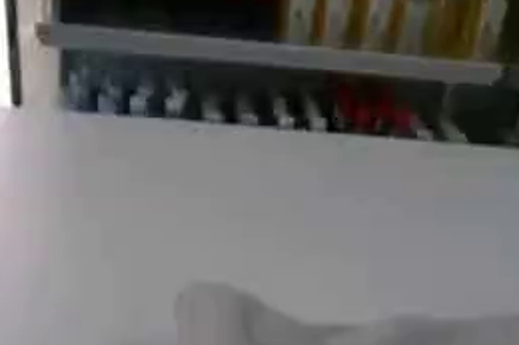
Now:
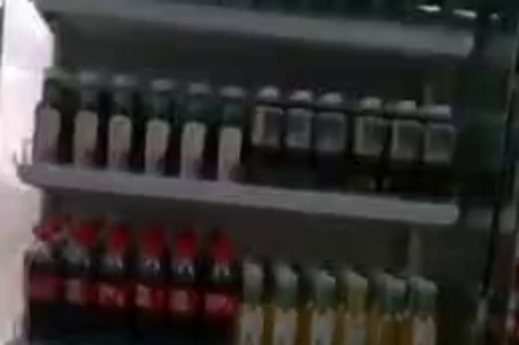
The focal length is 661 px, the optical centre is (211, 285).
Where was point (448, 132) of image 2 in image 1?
out of view
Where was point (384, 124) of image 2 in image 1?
out of view
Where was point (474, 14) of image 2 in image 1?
out of view
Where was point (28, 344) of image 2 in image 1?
[61, 22]
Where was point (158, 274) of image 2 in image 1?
out of view
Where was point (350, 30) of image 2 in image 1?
out of view
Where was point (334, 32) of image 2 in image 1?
out of view
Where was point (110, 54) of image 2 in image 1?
out of view
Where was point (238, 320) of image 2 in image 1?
out of view
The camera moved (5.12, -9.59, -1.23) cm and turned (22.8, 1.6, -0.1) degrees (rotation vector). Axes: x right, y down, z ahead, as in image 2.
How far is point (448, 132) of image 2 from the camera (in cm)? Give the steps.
Match in image 1: out of view, so can't triangulate
Depth by eye ≈ 135.0 cm
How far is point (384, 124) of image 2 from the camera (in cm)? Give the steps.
Match in image 1: out of view, so can't triangulate
Depth by eye ≈ 134.0 cm
